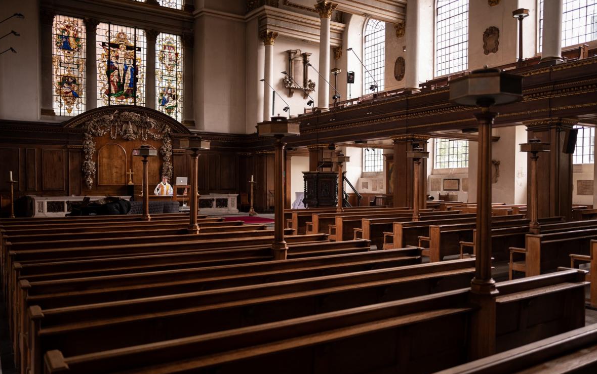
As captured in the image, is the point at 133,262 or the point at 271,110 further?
the point at 271,110

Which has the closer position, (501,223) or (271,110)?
(501,223)

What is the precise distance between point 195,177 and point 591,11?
14.1 meters

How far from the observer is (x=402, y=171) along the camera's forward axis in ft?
46.6

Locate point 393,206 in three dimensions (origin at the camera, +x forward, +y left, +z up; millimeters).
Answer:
(14993, -3035, -617)

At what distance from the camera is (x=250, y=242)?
19.4ft

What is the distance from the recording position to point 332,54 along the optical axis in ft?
78.5

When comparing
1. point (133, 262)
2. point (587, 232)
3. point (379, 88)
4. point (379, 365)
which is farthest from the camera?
point (379, 88)

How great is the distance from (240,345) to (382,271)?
1.90m

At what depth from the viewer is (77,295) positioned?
320 cm

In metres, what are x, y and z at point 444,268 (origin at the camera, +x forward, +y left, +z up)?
(4.43, -1.39, -0.78)

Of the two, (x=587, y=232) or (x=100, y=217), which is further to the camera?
(x=100, y=217)

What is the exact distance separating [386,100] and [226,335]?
12907mm

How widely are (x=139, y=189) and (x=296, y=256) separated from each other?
15.4 metres

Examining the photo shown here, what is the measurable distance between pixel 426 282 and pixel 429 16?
1754 centimetres

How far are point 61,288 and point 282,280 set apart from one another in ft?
5.49

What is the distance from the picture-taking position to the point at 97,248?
503cm

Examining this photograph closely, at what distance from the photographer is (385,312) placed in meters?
2.86

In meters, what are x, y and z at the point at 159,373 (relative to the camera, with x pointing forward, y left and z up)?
(2.10, 0.62, -0.83)

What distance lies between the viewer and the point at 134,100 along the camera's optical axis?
2036 centimetres

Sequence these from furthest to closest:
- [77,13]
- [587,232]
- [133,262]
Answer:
[77,13] > [587,232] > [133,262]

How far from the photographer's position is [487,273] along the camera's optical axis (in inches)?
117

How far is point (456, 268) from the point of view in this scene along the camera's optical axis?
451cm
